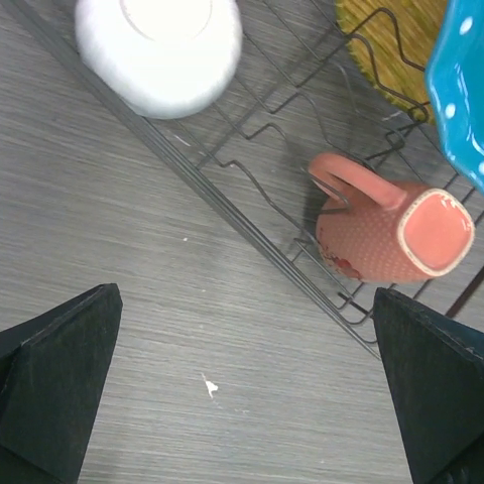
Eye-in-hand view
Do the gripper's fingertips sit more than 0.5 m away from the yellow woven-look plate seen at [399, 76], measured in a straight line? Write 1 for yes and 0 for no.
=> 0
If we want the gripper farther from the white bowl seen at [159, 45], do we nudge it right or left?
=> right
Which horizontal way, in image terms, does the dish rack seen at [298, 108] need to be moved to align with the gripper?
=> left
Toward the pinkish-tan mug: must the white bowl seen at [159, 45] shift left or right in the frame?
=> right
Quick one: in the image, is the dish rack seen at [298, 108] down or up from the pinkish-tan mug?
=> up
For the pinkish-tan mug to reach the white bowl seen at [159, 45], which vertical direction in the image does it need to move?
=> up
